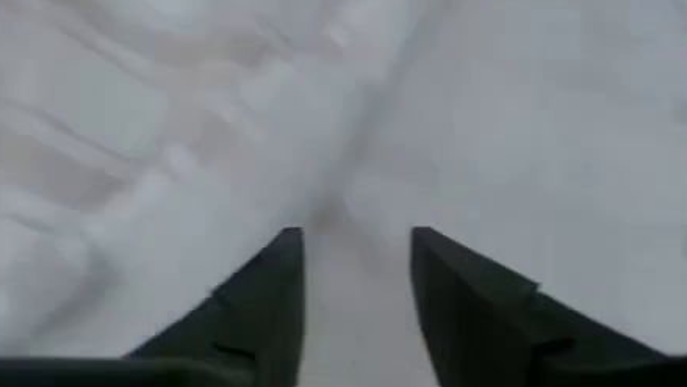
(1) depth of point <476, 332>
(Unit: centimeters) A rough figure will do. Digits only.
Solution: 8
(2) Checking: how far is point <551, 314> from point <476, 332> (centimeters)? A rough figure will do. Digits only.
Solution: 1
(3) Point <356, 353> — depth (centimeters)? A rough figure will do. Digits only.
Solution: 20
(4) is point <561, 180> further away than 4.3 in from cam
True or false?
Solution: True.
